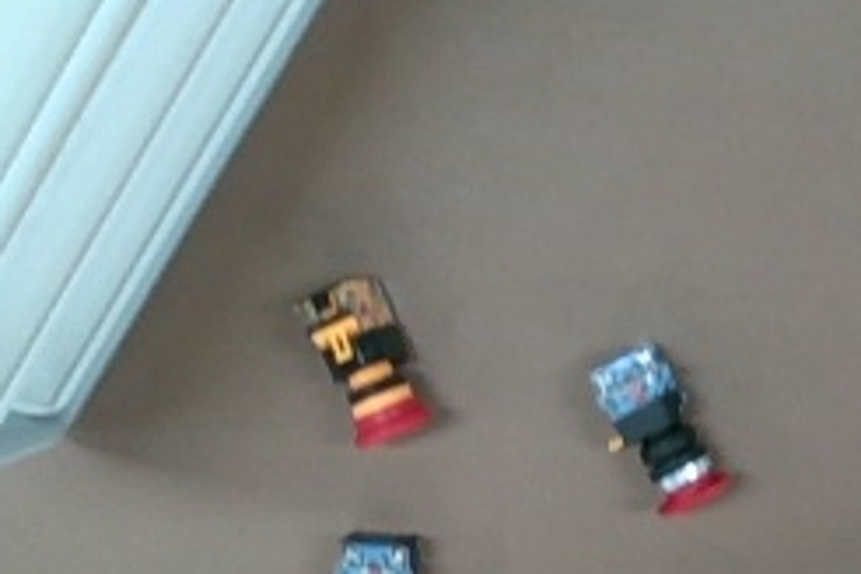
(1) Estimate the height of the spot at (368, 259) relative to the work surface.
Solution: 0.000 m
